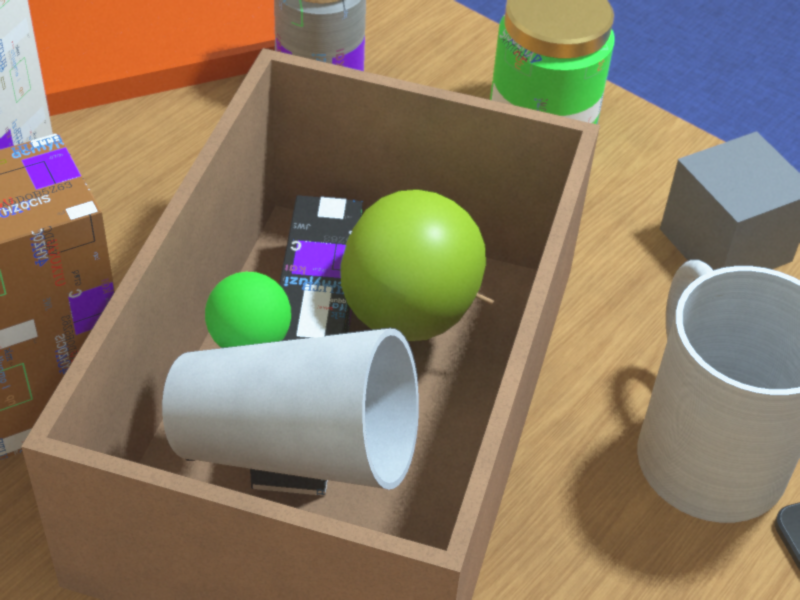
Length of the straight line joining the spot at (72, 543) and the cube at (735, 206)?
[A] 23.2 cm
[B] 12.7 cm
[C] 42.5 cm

[C] 42.5 cm

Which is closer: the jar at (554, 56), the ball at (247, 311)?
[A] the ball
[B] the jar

[A] the ball

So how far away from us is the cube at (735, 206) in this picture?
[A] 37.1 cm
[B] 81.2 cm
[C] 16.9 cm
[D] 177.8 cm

[B] 81.2 cm

